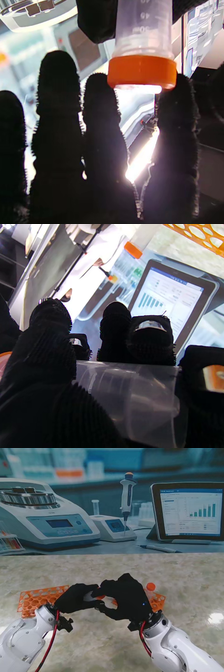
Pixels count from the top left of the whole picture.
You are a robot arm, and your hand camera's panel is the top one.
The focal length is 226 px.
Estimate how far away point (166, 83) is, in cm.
10.4
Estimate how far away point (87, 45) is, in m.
0.961
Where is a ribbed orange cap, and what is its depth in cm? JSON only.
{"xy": [142, 72], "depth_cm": 10.2}
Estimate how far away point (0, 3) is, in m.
0.615
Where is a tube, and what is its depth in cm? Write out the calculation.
Pixel: (145, 13)
Endpoints: (116, 29), (171, 30)
Size in the image = sqrt((171 - 116)**2 + (30 - 29)**2) = 55 px
Actual size ~ 2.7 cm
Depth = focal length * actual size / size in the image = 226 * 2.7 / 55 = 11.1 cm
